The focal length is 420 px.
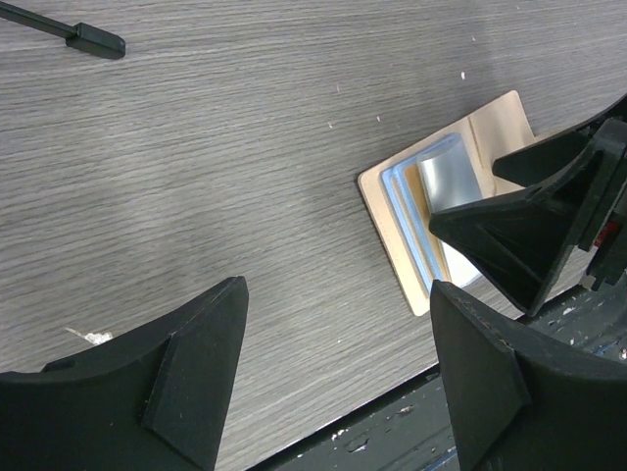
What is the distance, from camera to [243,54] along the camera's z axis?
230mm

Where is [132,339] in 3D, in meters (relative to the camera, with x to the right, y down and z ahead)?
(-0.039, 0.022, 0.094)

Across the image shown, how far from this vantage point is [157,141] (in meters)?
0.21

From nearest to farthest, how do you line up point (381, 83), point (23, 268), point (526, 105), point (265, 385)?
point (23, 268) → point (265, 385) → point (381, 83) → point (526, 105)

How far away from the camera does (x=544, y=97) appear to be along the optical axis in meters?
0.33

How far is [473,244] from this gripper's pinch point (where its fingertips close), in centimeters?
11.9

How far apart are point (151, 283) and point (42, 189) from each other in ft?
0.21

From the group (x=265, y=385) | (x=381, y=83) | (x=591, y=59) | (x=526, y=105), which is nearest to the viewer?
(x=265, y=385)

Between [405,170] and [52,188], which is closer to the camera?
[52,188]

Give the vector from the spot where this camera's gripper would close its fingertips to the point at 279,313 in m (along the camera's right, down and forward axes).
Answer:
(-0.027, 0.026, 0.094)

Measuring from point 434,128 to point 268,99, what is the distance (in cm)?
11.7

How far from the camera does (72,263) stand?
0.663 feet

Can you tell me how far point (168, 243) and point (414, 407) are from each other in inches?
7.62

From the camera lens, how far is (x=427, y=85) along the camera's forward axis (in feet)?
0.92

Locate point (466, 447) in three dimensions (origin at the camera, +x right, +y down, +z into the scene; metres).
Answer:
(0.040, 0.055, 0.106)

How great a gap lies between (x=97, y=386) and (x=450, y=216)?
0.679 ft

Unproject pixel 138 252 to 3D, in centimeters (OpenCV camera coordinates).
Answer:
(-8.5, 0.8, 21.3)

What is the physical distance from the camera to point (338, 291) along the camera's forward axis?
258mm

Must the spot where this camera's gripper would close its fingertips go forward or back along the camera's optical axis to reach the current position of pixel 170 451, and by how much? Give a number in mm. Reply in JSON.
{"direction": "back", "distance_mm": 60}

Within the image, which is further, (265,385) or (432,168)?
(432,168)

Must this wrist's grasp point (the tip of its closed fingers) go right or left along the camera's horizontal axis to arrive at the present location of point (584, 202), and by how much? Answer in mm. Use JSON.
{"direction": "right", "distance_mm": 103}

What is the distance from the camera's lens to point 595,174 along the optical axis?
0.16 metres

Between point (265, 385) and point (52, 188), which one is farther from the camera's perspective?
point (265, 385)

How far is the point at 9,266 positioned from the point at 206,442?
0.456ft

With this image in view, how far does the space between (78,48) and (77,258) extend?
95 mm

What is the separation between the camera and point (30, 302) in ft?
0.65

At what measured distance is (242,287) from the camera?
150 mm
